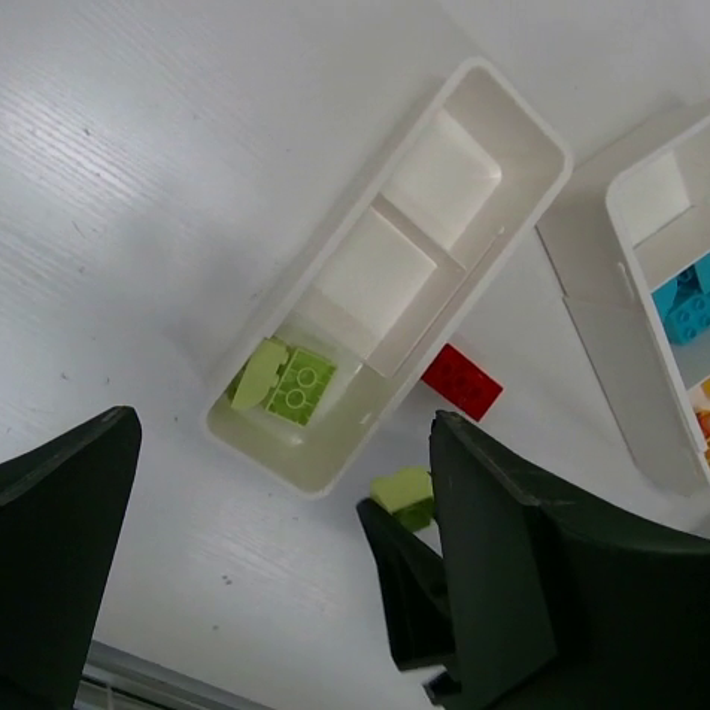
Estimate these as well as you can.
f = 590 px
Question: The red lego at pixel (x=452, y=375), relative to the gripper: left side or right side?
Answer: Right

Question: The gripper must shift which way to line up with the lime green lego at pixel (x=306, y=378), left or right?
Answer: Right

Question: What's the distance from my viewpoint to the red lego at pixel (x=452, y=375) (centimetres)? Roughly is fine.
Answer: 41 centimeters

